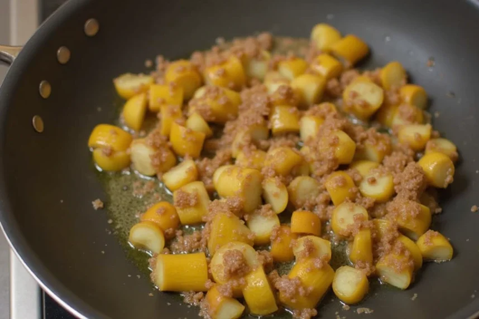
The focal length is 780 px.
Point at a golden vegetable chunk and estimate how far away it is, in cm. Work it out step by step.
Pixel: (181, 272)
Edges: (152, 272), (207, 271)
Apparent size = √((207 − 152)² + (272 − 271)²) = 55 px
Physical size ≈ 3.1 cm
Depth = focal length × physical size / apparent size = 780 × 3.1 / 55 = 44.0 cm
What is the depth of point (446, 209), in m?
0.481
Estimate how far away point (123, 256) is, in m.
0.465
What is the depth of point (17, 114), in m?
0.462
